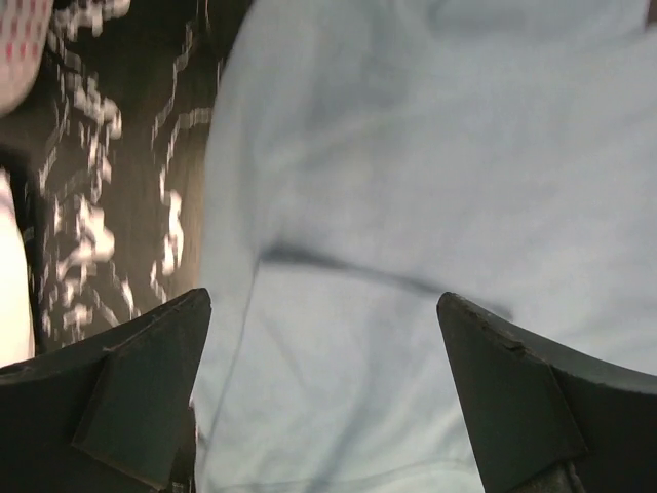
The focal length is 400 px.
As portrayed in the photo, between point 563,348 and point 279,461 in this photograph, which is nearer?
point 563,348

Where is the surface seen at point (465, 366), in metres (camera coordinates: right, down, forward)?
(0.042, 0.036, 0.123)

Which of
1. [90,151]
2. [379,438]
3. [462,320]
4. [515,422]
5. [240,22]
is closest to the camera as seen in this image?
[515,422]

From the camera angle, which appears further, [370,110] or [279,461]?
[279,461]

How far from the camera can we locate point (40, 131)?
9.58 inches

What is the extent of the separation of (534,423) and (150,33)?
0.860 feet

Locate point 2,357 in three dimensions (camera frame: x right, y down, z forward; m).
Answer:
(-0.225, 0.074, 0.272)

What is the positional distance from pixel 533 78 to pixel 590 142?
0.06m

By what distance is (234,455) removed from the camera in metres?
0.32

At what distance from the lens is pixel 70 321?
0.28 metres

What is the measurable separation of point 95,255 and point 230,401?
5.68 inches

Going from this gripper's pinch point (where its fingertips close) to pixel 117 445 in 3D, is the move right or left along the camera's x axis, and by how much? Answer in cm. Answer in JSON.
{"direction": "left", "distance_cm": 4.4}

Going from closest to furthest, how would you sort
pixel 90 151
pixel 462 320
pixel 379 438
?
pixel 462 320
pixel 90 151
pixel 379 438

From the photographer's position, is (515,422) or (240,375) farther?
(240,375)

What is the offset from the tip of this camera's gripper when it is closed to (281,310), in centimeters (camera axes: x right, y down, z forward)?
(-3.2, 2.3, 13.3)

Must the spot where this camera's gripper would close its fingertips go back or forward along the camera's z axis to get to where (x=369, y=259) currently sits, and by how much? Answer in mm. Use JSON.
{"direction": "forward", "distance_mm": 122}

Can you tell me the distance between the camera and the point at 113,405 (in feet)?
0.28

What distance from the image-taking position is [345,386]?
11.75 inches

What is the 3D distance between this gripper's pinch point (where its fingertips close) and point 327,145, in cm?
12.6

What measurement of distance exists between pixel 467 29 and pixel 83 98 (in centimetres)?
23.1

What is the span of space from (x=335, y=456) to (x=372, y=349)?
107 mm

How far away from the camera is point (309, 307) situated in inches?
11.10

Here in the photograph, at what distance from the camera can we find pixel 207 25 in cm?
22.8

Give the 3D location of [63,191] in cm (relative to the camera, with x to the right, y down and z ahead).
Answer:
(-17.2, -3.8, 25.5)

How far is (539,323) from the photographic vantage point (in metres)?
0.28

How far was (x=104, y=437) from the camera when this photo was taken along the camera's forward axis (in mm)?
81
